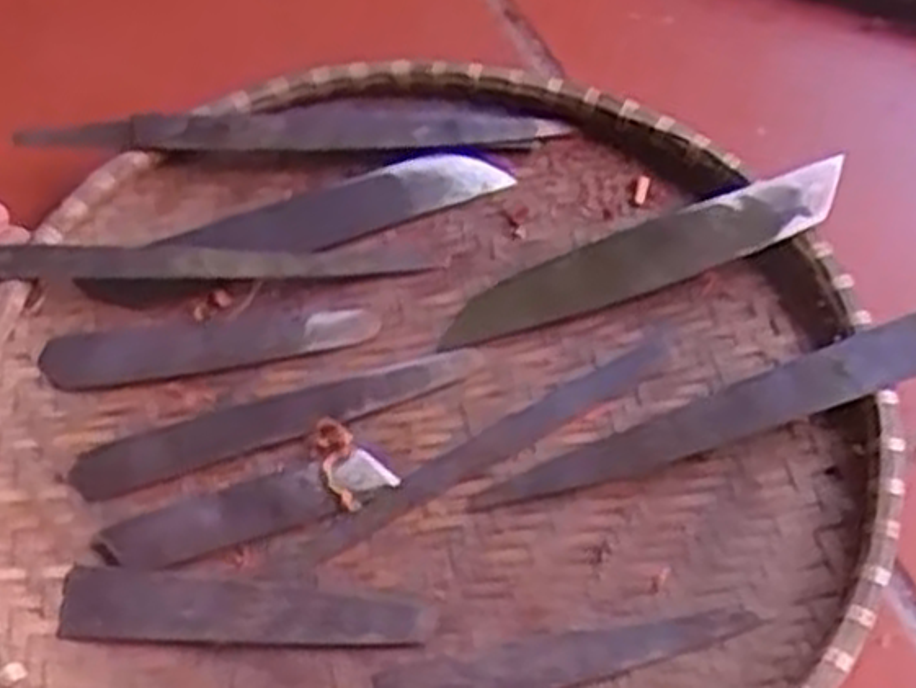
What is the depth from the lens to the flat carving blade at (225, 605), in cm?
44.5
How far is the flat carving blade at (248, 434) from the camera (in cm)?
48.5
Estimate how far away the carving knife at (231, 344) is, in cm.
50.1
